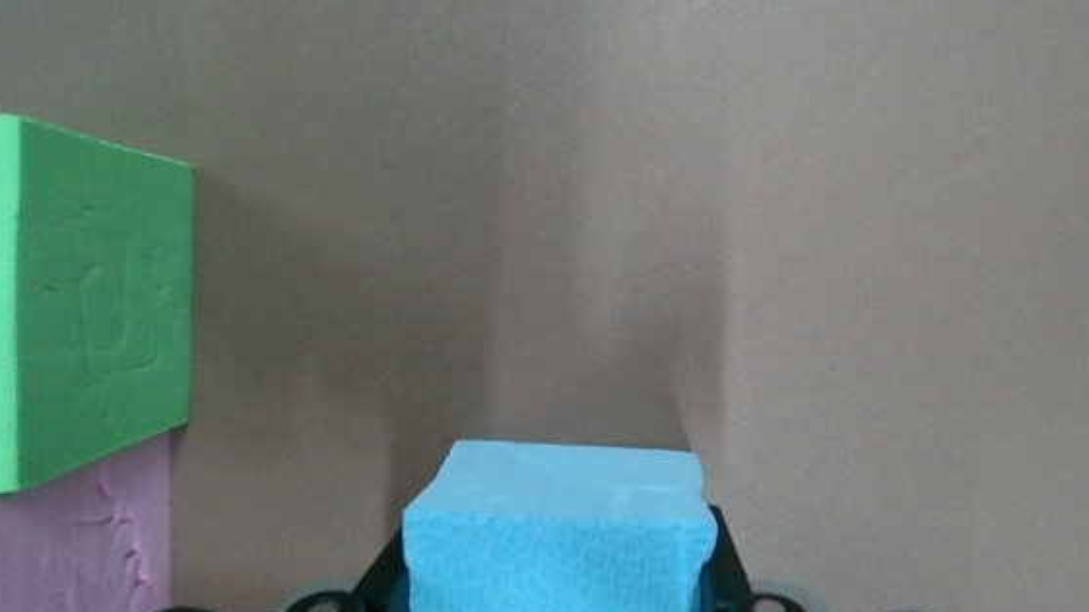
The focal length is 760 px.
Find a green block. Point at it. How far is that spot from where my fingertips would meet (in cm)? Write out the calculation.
Where the fingertips would meet: pixel (566, 570), depth ≈ 16.4 cm
Green block: pixel (84, 300), depth ≈ 13.7 cm
Forward = object depth − fingertip depth = 13.7 − 16.4 = -2.7 cm
Right of the fingertips ≈ -8.7 cm
Down from the fingertips ≈ -6.0 cm
Total distance = √(forward² + right² + down²) = √((-2.7)² + (-8.7)² + (-6.0)²) = 10.9 cm
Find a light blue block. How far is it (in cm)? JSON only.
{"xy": [554, 599], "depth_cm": 13.3}
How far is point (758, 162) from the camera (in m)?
0.19
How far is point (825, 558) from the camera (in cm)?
19.2
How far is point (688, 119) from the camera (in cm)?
18.6
